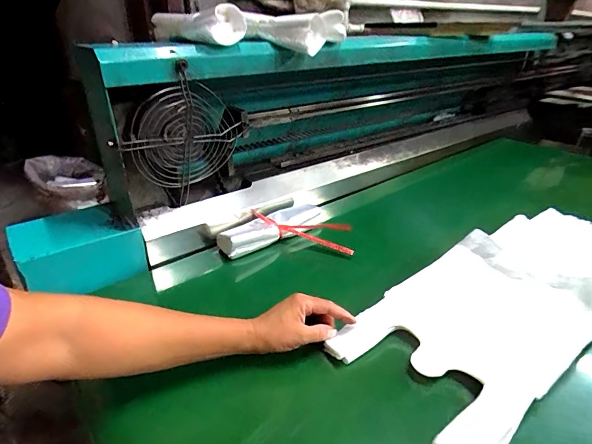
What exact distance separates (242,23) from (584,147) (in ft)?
4.196

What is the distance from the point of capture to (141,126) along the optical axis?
53.5 centimetres

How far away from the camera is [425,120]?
1.046 m

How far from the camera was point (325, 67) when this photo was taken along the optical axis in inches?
27.02

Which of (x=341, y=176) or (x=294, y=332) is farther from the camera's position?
(x=341, y=176)

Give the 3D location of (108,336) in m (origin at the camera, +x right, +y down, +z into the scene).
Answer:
(-0.183, 0.111, 0.366)

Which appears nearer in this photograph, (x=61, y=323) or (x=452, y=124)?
(x=61, y=323)

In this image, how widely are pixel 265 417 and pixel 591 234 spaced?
59.6cm

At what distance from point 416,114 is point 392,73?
168 mm

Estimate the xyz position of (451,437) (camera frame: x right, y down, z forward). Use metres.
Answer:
(0.148, 0.205, 0.357)

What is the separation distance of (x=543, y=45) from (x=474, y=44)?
1.117ft

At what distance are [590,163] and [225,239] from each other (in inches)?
44.50

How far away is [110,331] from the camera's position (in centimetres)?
36.9

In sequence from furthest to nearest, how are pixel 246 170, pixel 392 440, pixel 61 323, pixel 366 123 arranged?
pixel 366 123
pixel 246 170
pixel 392 440
pixel 61 323

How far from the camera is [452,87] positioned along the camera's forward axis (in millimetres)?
1038

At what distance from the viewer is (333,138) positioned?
3.058ft

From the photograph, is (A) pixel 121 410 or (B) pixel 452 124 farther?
(B) pixel 452 124

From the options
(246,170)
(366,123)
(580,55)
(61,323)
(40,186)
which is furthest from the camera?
(40,186)

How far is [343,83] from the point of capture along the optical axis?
2.615 feet

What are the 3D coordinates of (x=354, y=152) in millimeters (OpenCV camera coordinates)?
(140, -167, 895)

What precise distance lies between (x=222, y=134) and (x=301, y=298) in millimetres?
312

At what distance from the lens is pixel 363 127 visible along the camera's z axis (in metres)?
0.939

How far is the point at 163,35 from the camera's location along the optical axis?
2.112 feet
